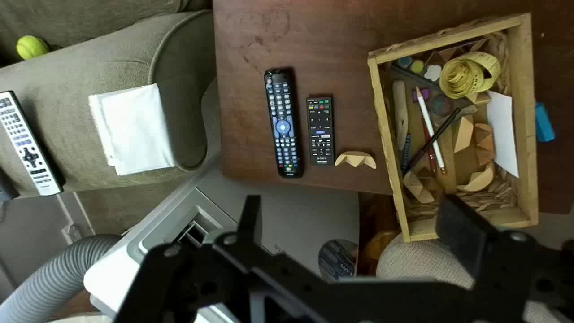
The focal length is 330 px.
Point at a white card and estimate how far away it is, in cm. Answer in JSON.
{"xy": [502, 129], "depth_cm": 52.1}
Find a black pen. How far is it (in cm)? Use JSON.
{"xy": [445, 125], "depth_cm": 55.5}
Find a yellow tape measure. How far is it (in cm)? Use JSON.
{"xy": [467, 74], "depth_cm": 50.1}
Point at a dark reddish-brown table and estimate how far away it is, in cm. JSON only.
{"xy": [250, 139], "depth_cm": 66.4}
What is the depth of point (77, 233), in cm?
169.3
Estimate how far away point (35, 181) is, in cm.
64.2
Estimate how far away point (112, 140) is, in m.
0.58
